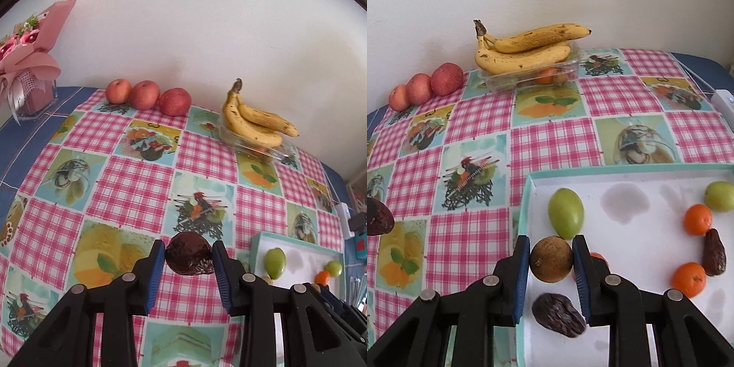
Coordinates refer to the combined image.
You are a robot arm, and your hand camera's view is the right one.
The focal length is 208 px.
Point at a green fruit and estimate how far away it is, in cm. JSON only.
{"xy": [565, 213], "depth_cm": 20.4}
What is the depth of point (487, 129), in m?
0.317
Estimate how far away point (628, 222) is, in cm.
22.3
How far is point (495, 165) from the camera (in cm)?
28.9
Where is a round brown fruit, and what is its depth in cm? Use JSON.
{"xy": [550, 258], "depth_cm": 10.8}
